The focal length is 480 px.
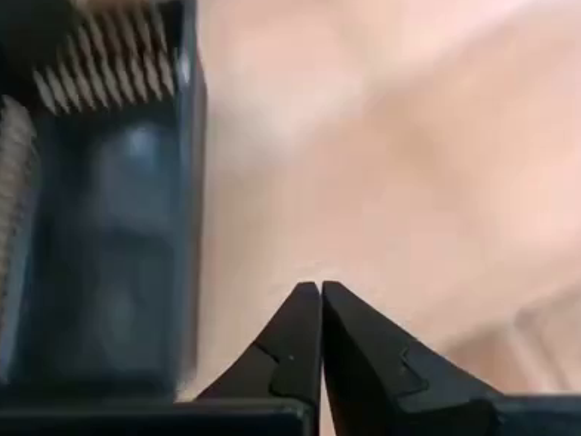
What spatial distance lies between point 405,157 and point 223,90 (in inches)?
3.81

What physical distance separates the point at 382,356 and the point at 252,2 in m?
0.234

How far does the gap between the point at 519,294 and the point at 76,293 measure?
0.189 metres

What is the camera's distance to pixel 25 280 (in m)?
0.222

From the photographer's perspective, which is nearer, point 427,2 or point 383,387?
point 383,387

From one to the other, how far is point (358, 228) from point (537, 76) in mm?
104

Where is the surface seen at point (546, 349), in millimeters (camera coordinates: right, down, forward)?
(113, 58, 213)

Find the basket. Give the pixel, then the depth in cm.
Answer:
(31, 249), 22.8 cm

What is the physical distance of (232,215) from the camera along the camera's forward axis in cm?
21.6

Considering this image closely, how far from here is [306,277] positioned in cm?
20.0

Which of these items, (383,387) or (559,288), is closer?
(383,387)

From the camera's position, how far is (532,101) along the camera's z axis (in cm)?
20.8

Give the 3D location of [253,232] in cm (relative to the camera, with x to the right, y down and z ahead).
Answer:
(-1.6, 0.7, 21.1)

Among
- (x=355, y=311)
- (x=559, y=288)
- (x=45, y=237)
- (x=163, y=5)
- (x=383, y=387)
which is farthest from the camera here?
(x=45, y=237)

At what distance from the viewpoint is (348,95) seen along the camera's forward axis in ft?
0.742

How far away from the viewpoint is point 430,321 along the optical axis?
0.606 feet

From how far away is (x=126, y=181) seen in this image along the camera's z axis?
232 millimetres

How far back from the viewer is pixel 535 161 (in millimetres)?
198
